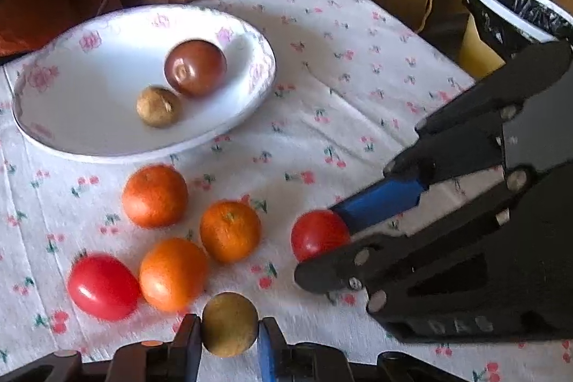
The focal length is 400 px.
Please tell me the depth of the dark round tomato @ 195,67 as seen from the camera. No need to be exact. Answer: 24 centimetres
Of the two, the small brown fruit @ 159,106 and the small olive-brown fruit @ 230,324, which one is farther back? Answer: the small brown fruit
how far the oval red tomato @ 103,287 from the cherry-print cloth @ 334,86
No need to be exact. Answer: 22 centimetres
What's the minimum gripper opening that fits around the oval red tomato @ 103,287? No need to be exact. Answer: 3 centimetres
